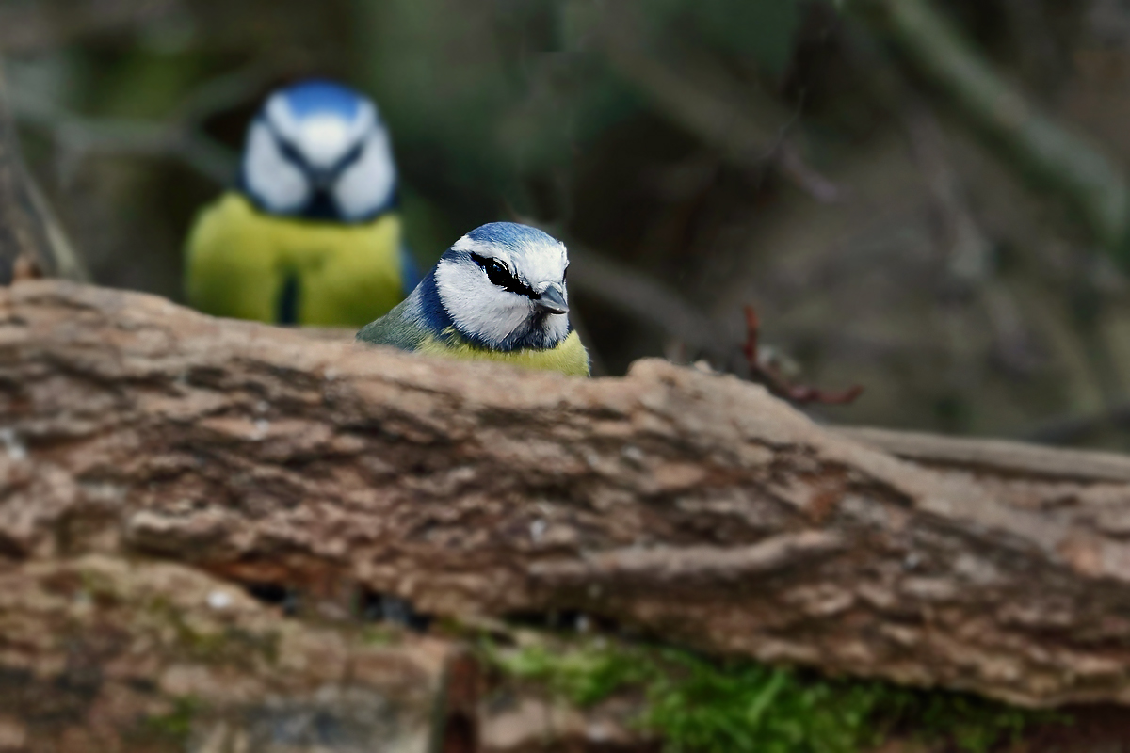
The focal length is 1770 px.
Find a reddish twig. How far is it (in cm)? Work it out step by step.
Position in the image: (779, 379)
Edges: (745, 344), (844, 404)
Span in the image = √((844 − 745)² + (404 − 344)²) = 116 px
Physical span ≈ 2.1 cm
Distance from the camera = focal length × physical span ÷ span in the image = 1770 × 2.1 ÷ 116 = 32.0 cm
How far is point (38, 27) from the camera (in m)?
0.49
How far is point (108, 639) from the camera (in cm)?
26.0
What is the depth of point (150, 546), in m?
0.26
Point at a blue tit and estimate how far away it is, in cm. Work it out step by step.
Position in the image: (305, 216)
Edges: (265, 321), (355, 92)
Span in the image = √((355 − 265)² + (321 − 92)²) = 246 px
Physical span ≈ 5.6 cm
Distance from the camera = focal length × physical span ÷ span in the image = 1770 × 5.6 ÷ 246 = 40.3 cm
